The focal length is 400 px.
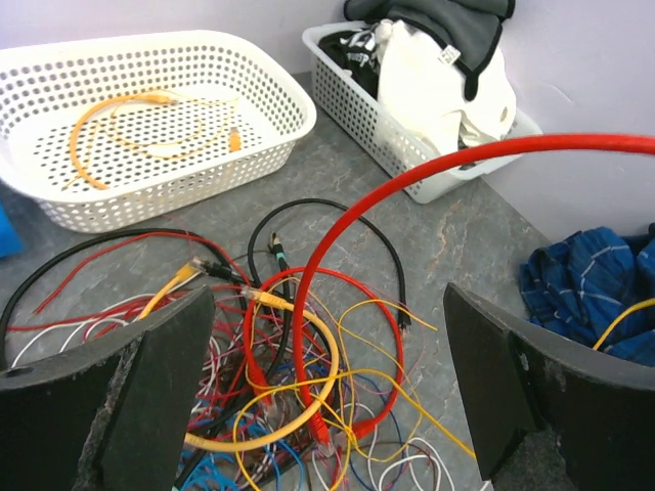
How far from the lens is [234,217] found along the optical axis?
495 mm

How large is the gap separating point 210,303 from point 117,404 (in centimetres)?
6.3

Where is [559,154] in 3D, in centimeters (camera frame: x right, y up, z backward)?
(35.6, 14.5, -62.6)

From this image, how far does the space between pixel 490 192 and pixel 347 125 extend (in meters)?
0.27

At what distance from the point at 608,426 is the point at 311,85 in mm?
729

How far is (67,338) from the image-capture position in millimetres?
361

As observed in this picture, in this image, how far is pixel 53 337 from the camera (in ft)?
1.18

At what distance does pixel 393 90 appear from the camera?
56.7cm

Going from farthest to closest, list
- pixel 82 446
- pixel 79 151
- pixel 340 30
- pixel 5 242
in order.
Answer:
pixel 340 30 → pixel 79 151 → pixel 5 242 → pixel 82 446

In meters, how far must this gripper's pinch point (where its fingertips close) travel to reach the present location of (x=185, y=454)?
0.26

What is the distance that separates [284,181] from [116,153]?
0.21 meters

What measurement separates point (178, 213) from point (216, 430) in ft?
0.84

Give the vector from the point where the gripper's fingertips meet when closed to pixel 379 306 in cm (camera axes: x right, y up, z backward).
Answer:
(5.6, -5.2, -32.5)

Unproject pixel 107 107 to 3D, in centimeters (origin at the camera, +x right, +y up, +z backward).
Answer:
(-30.0, 18.5, -52.9)

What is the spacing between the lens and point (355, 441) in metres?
0.37

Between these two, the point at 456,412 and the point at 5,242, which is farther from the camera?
the point at 456,412

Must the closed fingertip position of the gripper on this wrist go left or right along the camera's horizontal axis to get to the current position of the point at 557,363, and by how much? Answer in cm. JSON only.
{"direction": "right", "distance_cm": 4.4}

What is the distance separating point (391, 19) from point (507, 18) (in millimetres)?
182

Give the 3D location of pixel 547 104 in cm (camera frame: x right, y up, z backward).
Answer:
(33.1, 22.0, -61.6)

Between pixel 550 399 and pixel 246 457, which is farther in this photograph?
pixel 246 457

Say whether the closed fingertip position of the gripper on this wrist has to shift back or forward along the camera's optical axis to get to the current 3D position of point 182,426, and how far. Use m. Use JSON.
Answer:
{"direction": "back", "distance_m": 0.032}

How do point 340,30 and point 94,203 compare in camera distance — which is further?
point 340,30

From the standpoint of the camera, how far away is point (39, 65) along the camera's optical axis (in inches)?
17.86

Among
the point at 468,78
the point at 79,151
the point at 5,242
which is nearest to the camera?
the point at 5,242

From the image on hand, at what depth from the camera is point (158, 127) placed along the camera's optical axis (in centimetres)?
54.1

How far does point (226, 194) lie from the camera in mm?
512

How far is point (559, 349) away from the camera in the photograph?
3.35 inches
